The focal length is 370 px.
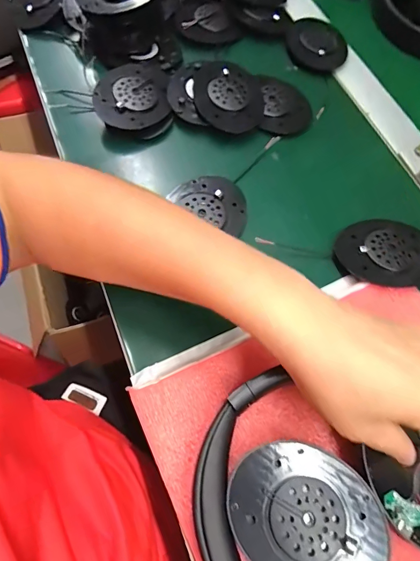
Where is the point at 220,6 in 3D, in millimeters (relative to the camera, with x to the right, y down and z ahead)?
(11, -304, 419)

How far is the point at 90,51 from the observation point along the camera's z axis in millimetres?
394

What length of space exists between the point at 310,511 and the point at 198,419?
85 millimetres

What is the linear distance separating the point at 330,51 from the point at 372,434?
393mm

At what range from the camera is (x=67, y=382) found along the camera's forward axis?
477mm

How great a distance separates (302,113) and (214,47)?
129mm

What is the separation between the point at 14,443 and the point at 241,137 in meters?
0.308

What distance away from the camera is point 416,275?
0.981ft

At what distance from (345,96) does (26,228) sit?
33.8 cm

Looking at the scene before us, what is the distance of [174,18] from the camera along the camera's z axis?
39.6 cm

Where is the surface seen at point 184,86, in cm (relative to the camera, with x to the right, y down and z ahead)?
(-2.5, -19.0, 36.8)

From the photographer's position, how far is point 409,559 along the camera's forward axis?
0.741ft

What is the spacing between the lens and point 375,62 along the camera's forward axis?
0.534 metres

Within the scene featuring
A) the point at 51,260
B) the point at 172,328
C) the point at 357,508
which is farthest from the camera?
the point at 172,328

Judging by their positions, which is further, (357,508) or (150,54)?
(150,54)

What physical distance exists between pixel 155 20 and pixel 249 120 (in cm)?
14.6

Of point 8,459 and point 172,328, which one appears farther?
point 172,328

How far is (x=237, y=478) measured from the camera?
0.711 ft

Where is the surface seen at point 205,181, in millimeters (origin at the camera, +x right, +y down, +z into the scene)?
(-4, -88, 335)

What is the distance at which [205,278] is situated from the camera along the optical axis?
198mm

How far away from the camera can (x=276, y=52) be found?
41.2 cm

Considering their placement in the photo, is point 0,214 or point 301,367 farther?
point 0,214

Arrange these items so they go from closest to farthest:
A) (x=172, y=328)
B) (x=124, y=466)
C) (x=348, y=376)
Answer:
1. (x=348, y=376)
2. (x=172, y=328)
3. (x=124, y=466)
